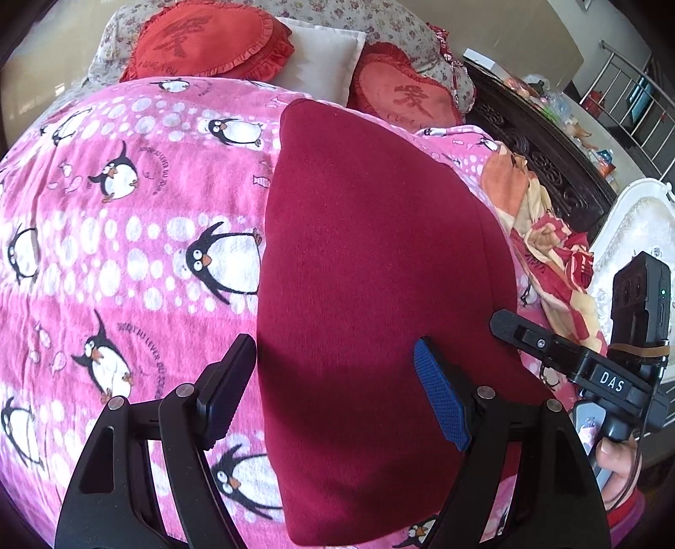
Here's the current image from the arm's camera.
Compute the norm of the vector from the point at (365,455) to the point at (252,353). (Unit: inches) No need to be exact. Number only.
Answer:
3
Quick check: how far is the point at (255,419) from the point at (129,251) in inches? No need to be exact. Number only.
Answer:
5
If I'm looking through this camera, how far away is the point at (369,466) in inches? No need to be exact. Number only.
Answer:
4
